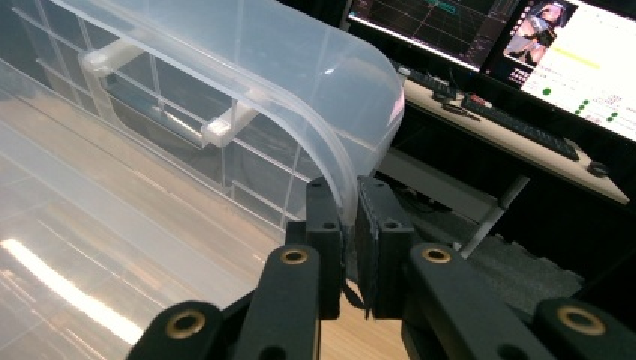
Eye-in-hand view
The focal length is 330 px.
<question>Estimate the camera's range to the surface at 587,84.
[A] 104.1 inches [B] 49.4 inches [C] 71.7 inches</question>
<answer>B</answer>
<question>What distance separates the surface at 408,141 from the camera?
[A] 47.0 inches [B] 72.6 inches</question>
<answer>B</answer>
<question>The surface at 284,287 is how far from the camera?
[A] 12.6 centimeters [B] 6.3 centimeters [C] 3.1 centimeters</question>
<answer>B</answer>
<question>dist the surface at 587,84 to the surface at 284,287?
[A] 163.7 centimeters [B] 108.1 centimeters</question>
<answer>A</answer>
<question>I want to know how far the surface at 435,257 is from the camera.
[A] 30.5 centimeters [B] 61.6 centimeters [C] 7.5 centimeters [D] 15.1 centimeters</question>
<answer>C</answer>
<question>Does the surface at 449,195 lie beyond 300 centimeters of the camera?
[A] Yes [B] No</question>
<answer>B</answer>
